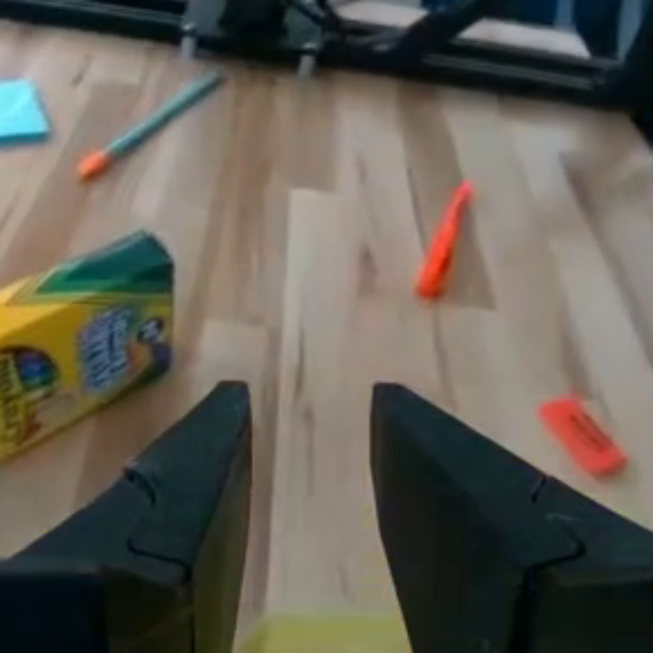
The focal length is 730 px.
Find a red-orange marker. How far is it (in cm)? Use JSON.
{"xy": [444, 239], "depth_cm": 48.9}
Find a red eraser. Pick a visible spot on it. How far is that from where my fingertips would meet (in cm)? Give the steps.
Where the fingertips would meet: pixel (324, 420), depth ≈ 11.0 cm
Red eraser: pixel (577, 433), depth ≈ 38.3 cm
Ahead = object depth - fingertip depth = 38.3 - 11.0 = 27.3 cm
Right of the fingertips ≈ 15.9 cm
Down from the fingertips ≈ 5.5 cm
Straight-line distance = √(ahead² + right² + down²) = √(27.3² + 15.9² + 5.5²) = 32.1 cm
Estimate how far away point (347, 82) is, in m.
0.660
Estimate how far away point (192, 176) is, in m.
0.519
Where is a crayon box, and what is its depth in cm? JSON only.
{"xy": [46, 341], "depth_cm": 30.6}
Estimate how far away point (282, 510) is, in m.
0.334
